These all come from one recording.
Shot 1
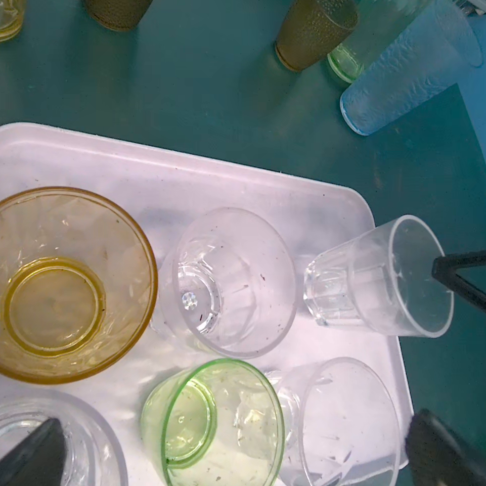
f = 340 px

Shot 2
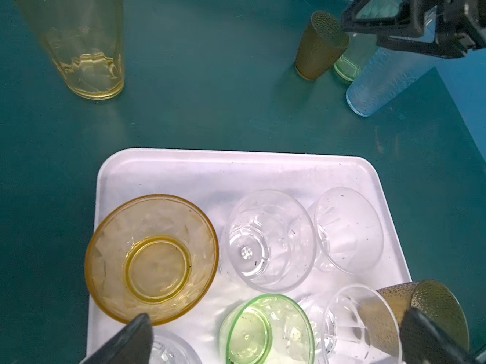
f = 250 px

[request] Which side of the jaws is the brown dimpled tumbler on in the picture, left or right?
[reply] right
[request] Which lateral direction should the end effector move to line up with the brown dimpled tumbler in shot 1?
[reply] right
